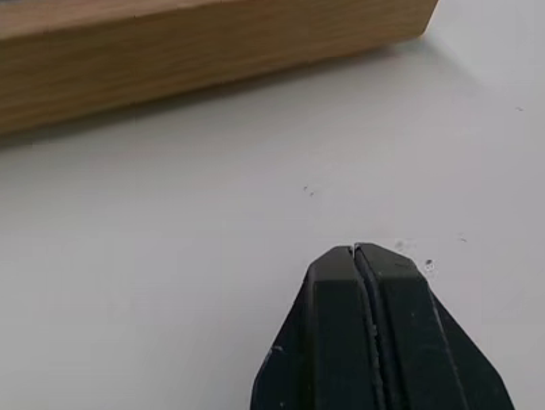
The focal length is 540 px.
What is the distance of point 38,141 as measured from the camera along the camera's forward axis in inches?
4.82

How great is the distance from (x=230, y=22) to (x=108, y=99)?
0.03 m

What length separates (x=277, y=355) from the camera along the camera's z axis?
0.223 ft

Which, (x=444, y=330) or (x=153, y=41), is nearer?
(x=444, y=330)

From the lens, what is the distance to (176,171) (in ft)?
0.40

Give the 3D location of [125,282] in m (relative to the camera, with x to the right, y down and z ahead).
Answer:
(-0.028, 0.015, 0.103)

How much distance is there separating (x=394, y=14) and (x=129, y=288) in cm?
9.8

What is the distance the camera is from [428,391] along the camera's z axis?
0.06 meters

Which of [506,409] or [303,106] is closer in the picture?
[506,409]

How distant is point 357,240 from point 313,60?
0.05 meters

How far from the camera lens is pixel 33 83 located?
0.368 ft

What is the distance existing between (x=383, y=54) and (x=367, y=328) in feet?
0.35

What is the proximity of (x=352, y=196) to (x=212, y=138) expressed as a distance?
36 millimetres

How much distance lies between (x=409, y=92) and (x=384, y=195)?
39mm

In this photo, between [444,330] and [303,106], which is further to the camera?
[303,106]

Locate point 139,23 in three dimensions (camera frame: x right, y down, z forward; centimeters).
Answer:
(-2.7, -3.8, 11.3)

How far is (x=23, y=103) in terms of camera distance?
115 millimetres

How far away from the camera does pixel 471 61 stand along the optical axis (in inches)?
6.24

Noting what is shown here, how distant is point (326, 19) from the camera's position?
13.4 cm

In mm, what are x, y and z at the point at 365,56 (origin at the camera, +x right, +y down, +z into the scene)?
(27, -43, 154)

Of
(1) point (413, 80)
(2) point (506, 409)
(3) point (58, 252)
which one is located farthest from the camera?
(1) point (413, 80)

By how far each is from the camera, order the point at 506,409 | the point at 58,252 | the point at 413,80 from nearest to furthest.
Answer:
the point at 506,409, the point at 58,252, the point at 413,80

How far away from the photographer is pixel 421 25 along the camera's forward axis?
149mm
